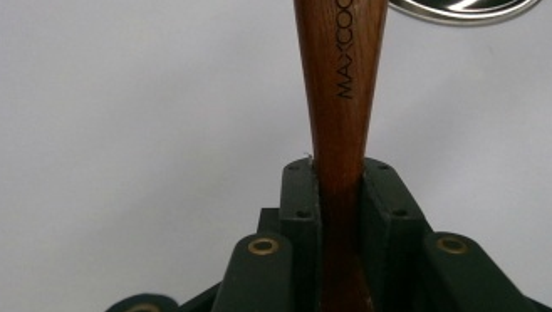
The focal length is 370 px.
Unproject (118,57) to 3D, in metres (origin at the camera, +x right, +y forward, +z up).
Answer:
(-0.095, 0.227, 0.059)

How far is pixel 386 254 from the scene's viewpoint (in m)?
0.071

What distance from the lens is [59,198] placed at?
19.3 centimetres

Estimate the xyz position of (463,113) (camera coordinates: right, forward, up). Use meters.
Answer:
(0.106, 0.200, 0.024)

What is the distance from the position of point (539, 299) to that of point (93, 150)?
23.6 cm

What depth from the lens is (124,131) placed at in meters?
0.206

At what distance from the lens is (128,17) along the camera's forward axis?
0.783 ft

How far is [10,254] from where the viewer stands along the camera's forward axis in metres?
0.183

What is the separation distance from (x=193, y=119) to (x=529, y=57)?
20.3cm

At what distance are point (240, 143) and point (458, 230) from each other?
0.397ft

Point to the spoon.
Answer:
[339,93]

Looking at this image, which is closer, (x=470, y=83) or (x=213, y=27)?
(x=470, y=83)

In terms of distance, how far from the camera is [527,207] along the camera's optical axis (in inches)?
6.96

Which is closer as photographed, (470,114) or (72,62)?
(470,114)

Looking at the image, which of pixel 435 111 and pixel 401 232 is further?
pixel 435 111

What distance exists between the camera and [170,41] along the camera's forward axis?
0.754 ft

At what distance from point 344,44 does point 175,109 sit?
15.2cm

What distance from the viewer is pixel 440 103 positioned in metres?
0.204
